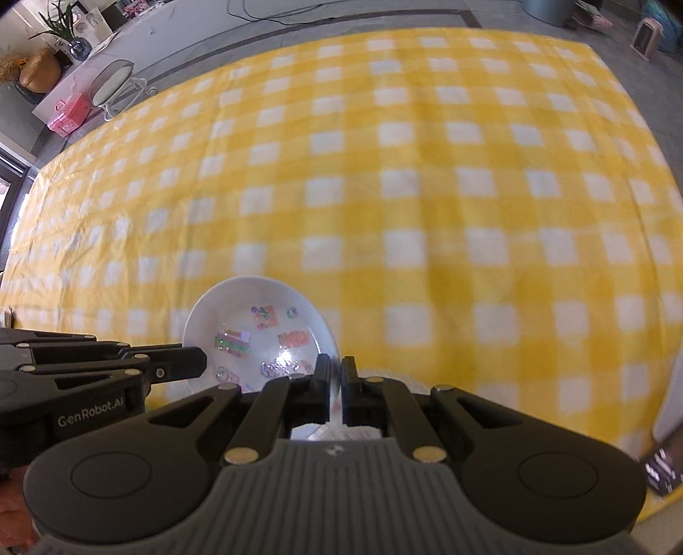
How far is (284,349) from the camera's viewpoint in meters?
0.160

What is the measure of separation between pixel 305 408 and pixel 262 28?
5.313 feet

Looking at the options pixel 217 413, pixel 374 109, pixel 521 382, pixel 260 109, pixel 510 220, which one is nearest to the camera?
pixel 217 413

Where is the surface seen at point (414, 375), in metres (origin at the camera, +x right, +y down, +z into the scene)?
(0.054, 0.061, 0.212)

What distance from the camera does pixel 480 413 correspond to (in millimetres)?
75

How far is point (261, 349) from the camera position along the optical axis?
0.533 feet

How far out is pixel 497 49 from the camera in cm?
27.6

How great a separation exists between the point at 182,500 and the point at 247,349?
0.125m

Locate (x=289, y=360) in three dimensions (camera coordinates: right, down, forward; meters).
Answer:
(-0.024, 0.037, 0.159)

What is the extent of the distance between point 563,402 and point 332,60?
42.2 cm

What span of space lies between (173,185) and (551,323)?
0.390 meters

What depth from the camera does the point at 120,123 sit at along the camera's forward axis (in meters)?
0.409

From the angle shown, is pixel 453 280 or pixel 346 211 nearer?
pixel 453 280

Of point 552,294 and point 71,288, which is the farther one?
point 71,288

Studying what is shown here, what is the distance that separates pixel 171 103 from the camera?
0.376 m

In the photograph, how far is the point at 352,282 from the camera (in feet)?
0.786

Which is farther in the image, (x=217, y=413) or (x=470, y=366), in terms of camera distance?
(x=470, y=366)

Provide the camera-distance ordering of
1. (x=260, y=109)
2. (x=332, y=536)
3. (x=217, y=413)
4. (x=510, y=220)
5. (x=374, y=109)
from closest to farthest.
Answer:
(x=332, y=536) < (x=217, y=413) < (x=510, y=220) < (x=374, y=109) < (x=260, y=109)

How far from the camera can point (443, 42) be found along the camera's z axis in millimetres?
294

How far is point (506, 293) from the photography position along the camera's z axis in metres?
0.211

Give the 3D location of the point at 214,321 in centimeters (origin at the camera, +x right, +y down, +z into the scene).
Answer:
(-6.6, 1.8, 16.4)

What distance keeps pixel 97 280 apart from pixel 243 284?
287 millimetres
